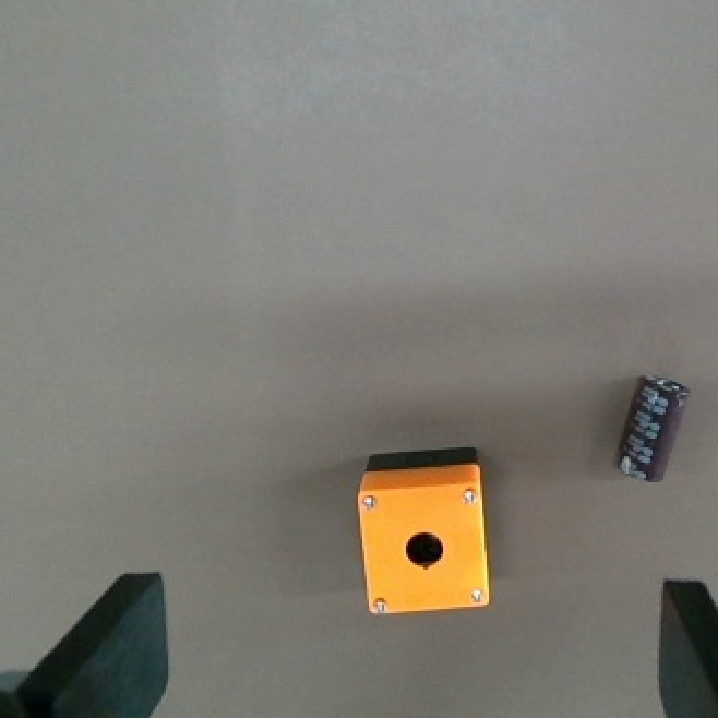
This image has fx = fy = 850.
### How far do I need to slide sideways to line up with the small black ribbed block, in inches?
4.8 right

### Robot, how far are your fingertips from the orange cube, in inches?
14.2

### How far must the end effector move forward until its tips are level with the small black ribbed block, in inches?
13.8

